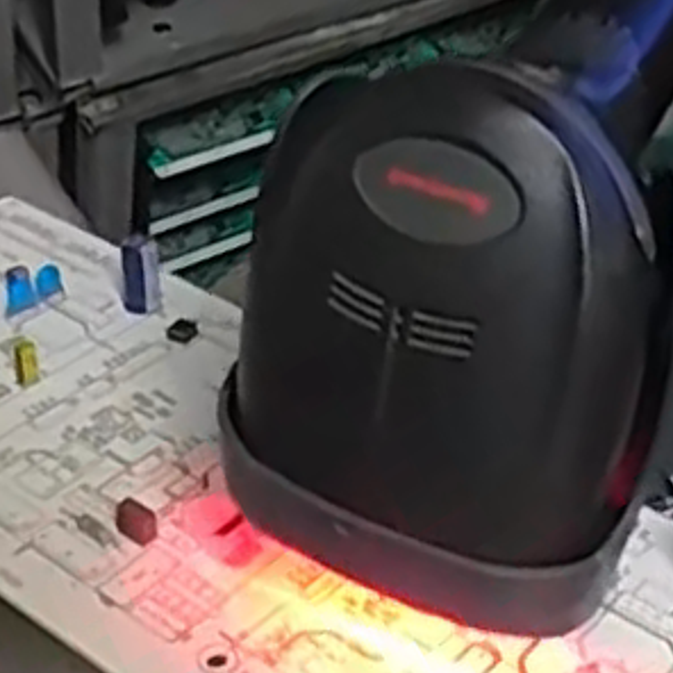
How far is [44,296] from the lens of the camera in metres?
0.360

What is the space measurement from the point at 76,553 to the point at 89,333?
3.43 inches

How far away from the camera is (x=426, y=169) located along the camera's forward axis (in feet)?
0.673

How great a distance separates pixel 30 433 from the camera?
31.6cm

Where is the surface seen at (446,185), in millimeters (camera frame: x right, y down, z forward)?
(17, -23, 204)

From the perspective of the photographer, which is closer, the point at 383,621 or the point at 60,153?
the point at 383,621

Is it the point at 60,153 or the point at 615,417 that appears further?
the point at 60,153

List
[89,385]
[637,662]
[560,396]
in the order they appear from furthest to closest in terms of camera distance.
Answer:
[89,385] → [637,662] → [560,396]

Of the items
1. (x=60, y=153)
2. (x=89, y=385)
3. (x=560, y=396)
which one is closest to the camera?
(x=560, y=396)

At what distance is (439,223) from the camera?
204 millimetres

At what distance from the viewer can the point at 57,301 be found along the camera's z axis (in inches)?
14.20

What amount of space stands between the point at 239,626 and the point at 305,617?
0.014m

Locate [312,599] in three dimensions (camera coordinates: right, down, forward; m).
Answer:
(-0.005, 0.054, 0.276)

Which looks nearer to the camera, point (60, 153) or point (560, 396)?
point (560, 396)

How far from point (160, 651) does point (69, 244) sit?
165 mm

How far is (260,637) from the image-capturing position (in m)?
0.267

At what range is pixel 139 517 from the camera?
0.286m

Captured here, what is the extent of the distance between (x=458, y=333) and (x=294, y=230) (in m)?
0.034

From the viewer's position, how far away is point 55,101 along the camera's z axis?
575mm

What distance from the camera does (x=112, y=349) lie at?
34.7 cm

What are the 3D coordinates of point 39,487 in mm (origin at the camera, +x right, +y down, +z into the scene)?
(-68, 35, 302)

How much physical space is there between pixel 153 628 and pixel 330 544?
0.055 metres
